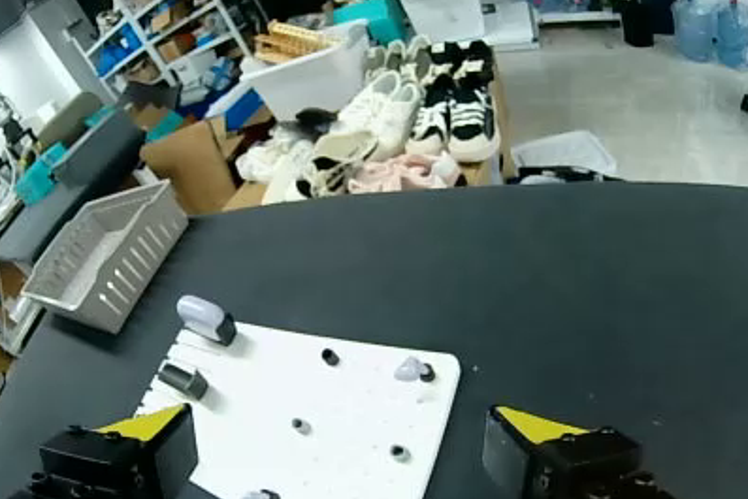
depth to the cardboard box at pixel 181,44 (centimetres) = 330
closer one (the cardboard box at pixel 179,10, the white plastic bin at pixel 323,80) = white plastic bin
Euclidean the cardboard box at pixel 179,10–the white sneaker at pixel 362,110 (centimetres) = 326
